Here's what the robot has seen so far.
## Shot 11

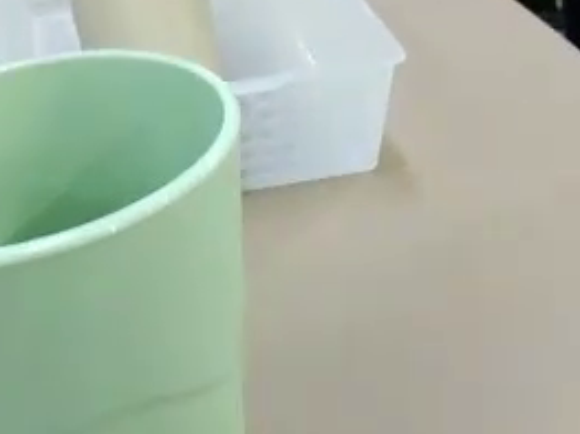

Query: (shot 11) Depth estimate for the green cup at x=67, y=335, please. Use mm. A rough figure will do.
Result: 128 mm
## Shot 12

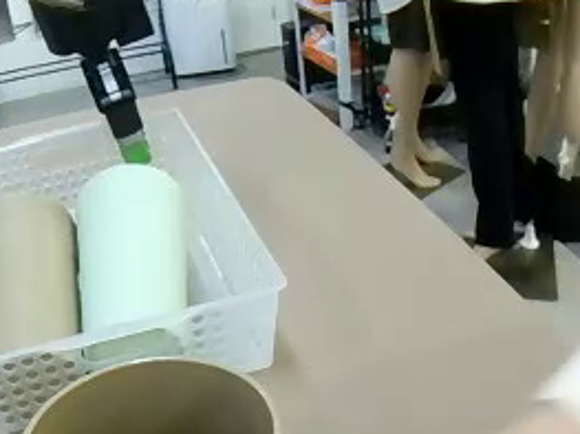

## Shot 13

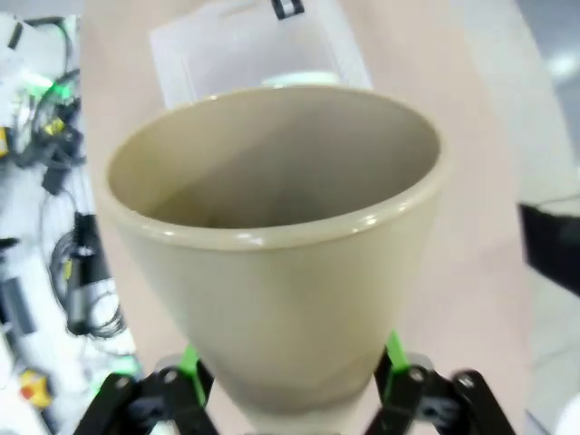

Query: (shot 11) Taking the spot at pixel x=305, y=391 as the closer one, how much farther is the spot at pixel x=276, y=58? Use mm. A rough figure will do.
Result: 267 mm
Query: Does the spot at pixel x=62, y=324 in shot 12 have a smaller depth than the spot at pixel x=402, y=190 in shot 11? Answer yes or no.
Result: no
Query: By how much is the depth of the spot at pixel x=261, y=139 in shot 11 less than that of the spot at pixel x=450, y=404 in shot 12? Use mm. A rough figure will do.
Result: 82 mm
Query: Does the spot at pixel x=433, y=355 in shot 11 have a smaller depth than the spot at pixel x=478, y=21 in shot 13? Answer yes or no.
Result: yes
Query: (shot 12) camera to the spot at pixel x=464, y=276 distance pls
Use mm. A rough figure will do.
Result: 614 mm
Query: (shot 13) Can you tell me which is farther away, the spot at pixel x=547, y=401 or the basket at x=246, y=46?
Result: the spot at pixel x=547, y=401
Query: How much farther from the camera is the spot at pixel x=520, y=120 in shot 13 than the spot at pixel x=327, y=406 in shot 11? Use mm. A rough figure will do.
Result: 859 mm
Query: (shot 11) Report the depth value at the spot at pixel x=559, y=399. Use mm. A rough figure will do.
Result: 294 mm
